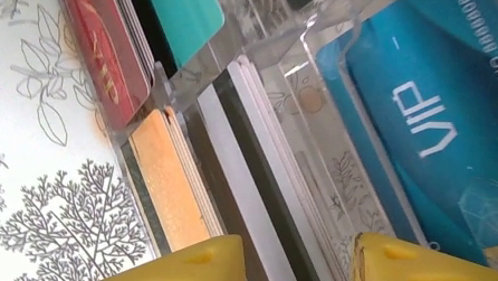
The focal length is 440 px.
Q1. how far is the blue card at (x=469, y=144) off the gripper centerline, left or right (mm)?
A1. From here, 44mm to the right.

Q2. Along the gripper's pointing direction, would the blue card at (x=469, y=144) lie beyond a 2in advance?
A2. Nope

